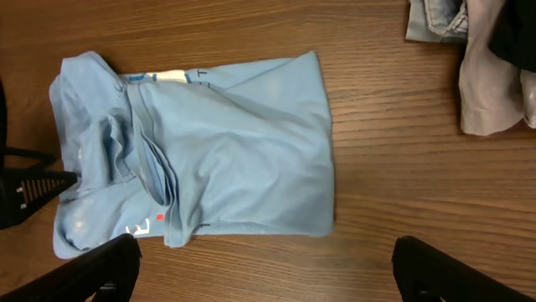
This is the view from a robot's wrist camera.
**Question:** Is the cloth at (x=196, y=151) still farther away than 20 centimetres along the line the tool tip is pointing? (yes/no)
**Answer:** yes

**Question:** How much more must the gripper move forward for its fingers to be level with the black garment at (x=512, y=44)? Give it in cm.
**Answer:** about 13 centimetres

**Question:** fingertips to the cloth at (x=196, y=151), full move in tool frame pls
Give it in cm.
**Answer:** 9 centimetres left, 8 centimetres down and 24 centimetres forward

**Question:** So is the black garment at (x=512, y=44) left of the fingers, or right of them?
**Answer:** right

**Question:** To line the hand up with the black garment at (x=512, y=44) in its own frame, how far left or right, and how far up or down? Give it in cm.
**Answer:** 17 centimetres right and 6 centimetres up

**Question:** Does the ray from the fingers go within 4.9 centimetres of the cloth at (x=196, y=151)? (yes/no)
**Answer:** no

